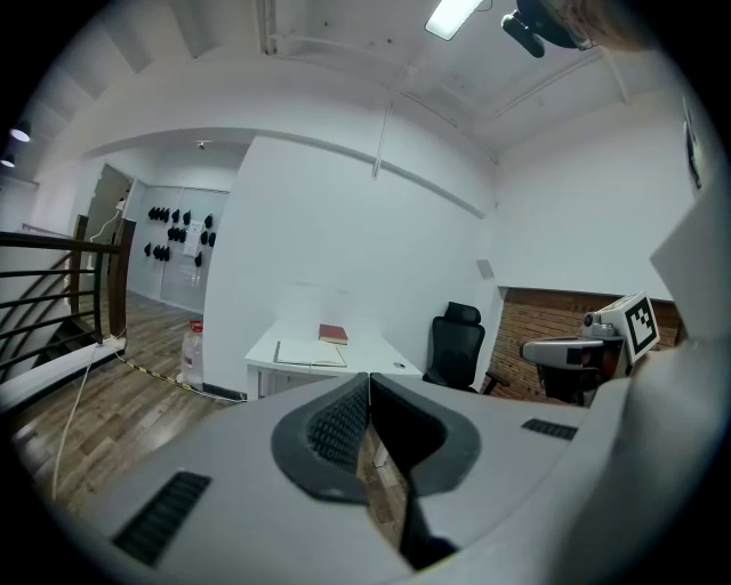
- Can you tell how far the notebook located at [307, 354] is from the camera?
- 28.6 inches
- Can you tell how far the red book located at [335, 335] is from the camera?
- 39.1 inches
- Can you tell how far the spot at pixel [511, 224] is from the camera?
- 53.3 inches
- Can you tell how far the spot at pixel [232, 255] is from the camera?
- 39.1 inches
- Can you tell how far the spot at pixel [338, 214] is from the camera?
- 46.0 inches
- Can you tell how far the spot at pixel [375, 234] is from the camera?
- 49.3 inches
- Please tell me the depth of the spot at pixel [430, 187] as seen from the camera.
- 53.3 inches
